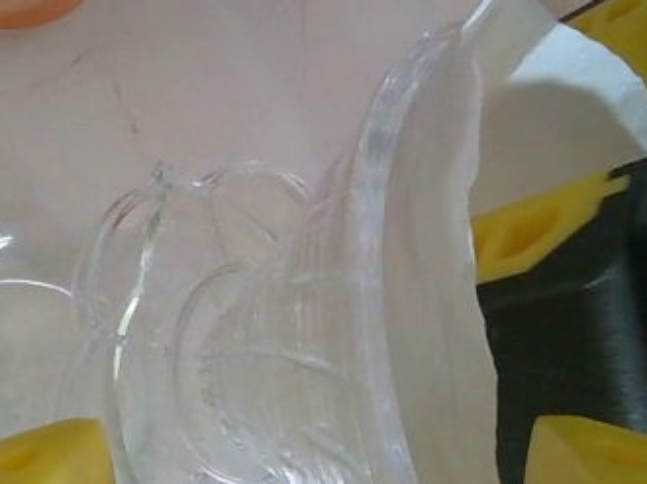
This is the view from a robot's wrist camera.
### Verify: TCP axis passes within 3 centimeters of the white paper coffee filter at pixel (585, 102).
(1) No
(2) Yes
(1)

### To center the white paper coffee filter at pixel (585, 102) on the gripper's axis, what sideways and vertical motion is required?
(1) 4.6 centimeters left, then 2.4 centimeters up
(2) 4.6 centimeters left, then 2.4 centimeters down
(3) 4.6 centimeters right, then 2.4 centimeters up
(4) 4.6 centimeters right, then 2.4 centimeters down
(3)

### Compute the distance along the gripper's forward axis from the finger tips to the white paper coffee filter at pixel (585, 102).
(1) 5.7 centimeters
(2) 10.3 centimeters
(1)

